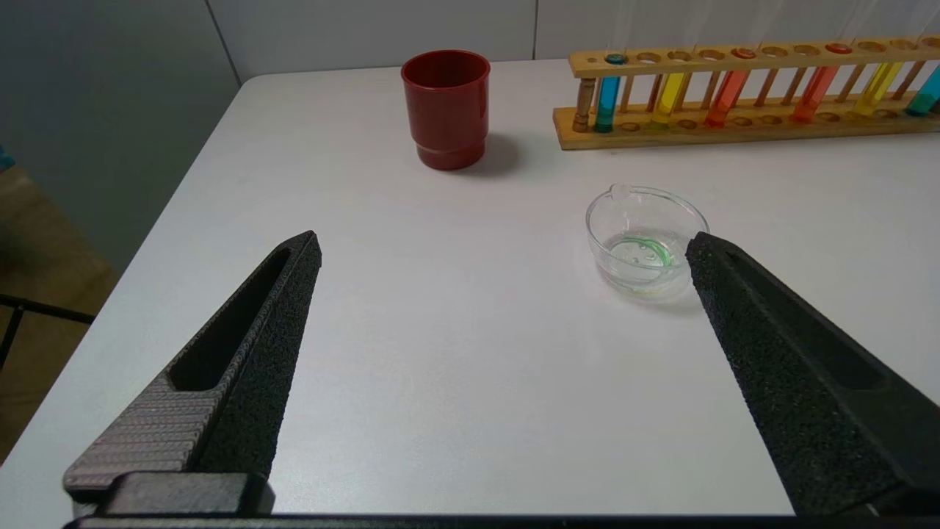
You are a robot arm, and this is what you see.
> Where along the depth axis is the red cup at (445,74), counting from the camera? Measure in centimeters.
47.0
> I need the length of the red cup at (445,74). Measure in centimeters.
11.5
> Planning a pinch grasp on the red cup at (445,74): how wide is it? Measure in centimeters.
7.3
